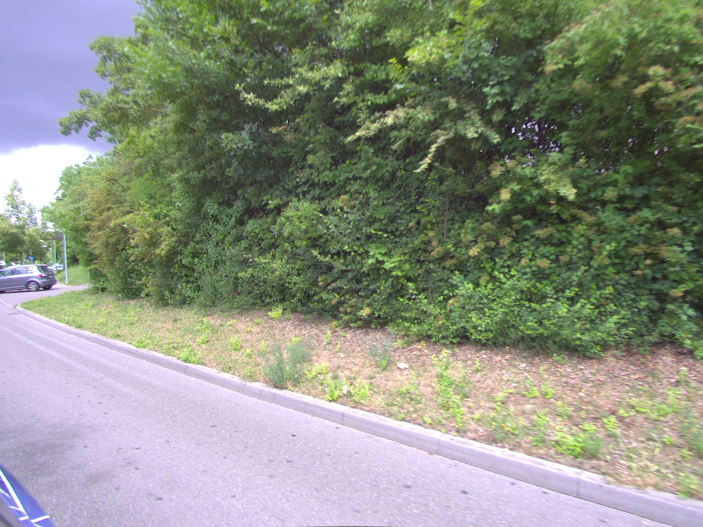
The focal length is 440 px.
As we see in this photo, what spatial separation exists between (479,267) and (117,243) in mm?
11455

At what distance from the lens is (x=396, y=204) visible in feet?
19.9

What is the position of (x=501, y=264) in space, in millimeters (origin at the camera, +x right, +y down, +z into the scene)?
(1807, 8, 5252)

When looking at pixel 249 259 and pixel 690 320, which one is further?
pixel 249 259

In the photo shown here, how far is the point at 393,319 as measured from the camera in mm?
6447

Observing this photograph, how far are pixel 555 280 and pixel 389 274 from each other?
221 centimetres

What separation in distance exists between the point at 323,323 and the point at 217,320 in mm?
2512

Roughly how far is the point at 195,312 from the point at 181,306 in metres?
1.32

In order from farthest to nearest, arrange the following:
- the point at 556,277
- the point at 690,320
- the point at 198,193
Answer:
the point at 198,193
the point at 556,277
the point at 690,320

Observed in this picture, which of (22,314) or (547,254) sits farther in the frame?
(22,314)

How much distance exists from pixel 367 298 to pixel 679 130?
422cm

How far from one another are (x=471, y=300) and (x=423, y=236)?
1007mm

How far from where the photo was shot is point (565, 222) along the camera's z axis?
15.7 ft

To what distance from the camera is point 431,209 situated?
5.96 m

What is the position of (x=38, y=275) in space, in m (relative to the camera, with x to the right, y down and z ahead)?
(-18.71, 0.68, 26.26)

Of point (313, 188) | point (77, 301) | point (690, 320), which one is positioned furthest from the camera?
point (77, 301)

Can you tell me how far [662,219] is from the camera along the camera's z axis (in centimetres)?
455

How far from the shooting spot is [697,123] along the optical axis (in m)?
4.00

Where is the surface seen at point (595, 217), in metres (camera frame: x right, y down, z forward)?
(2.49, -0.46, 4.46)

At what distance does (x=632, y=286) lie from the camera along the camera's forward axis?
14.6 feet

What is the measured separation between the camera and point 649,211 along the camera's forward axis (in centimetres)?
450

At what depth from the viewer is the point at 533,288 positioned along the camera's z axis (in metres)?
4.98

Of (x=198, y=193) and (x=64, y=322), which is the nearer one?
(x=198, y=193)
